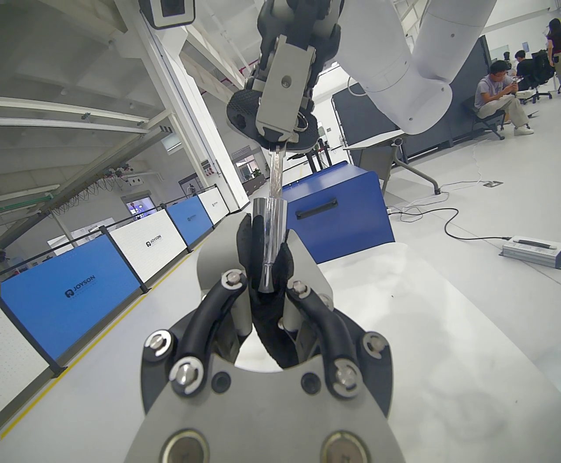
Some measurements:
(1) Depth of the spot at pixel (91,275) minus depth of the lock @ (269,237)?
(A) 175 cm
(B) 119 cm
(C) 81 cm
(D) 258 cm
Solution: D
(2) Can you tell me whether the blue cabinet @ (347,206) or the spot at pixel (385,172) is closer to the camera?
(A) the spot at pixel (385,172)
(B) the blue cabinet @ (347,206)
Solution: B
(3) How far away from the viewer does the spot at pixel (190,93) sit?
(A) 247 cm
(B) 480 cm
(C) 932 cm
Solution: B
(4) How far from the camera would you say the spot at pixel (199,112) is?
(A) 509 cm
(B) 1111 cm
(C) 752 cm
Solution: A
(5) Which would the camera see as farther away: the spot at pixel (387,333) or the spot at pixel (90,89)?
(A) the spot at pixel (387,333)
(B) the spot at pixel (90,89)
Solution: B
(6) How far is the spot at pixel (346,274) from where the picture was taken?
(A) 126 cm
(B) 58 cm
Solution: B
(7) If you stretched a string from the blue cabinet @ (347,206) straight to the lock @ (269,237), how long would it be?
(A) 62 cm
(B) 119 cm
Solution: A
